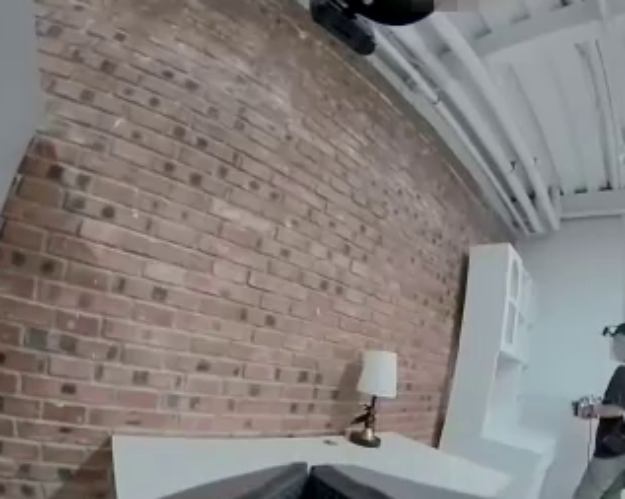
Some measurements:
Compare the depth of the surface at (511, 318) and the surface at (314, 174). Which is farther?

the surface at (511, 318)

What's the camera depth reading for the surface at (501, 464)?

approximately 1.183 m

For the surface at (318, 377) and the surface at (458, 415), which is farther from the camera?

the surface at (458, 415)

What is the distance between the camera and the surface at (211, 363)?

approximately 0.814 m

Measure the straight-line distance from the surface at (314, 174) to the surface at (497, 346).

approximately 1.381 m

